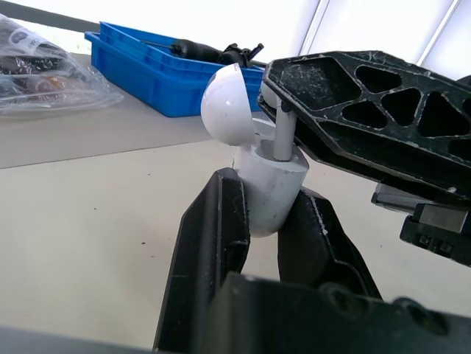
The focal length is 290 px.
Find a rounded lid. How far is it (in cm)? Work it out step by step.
Location: (226, 114)
Edges: (217, 72), (233, 144)
Size in the image = sqrt((233 - 217)^2 + (144 - 72)^2) = 74 px
Physical size ≈ 1.9 cm
Depth = focal length * physical size / size in the image = 290 * 1.9 / 74 = 7.4 cm
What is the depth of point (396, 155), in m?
0.062
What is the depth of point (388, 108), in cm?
6.2
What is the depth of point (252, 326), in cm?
3.7
